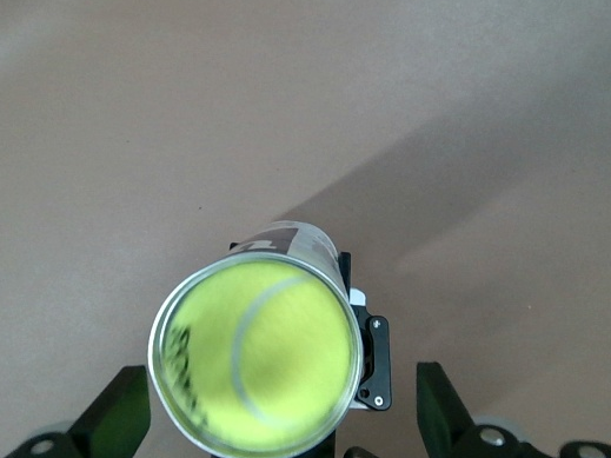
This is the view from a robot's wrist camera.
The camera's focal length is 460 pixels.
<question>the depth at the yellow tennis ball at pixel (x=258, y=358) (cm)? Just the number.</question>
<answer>16.5</answer>
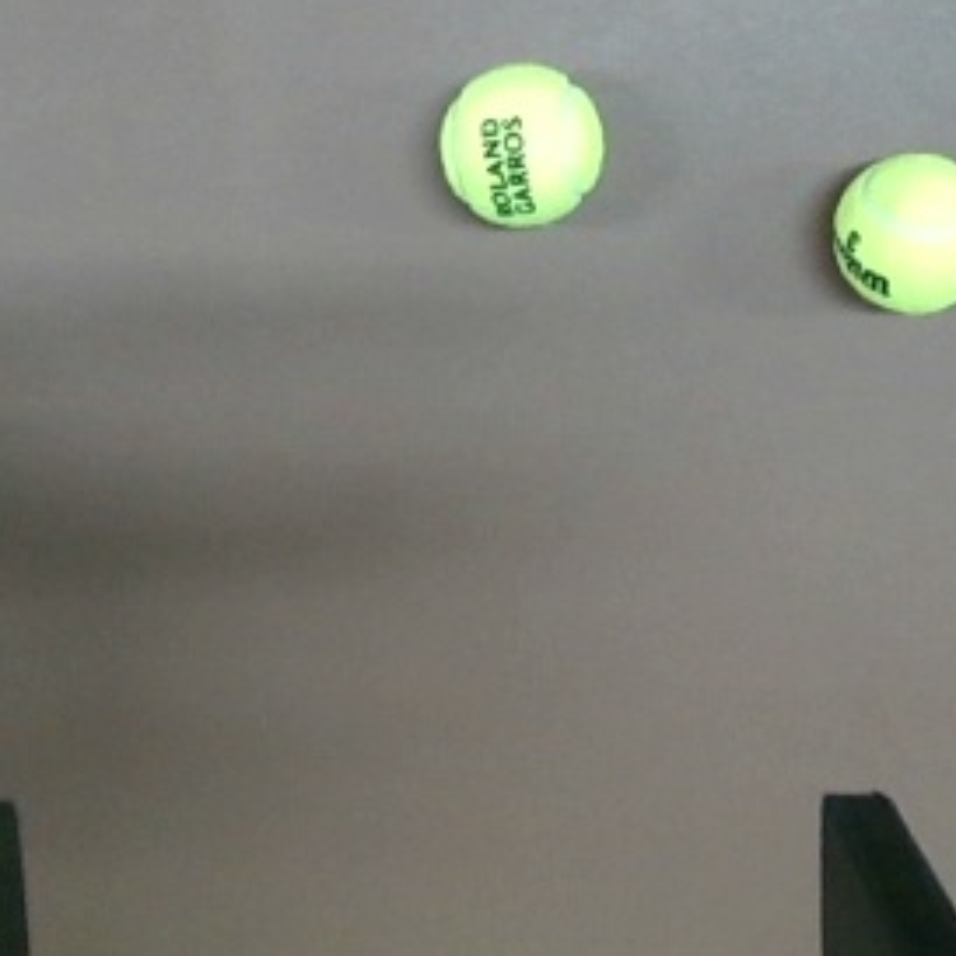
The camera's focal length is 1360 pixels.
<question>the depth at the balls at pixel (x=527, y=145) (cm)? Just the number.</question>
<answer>54.9</answer>
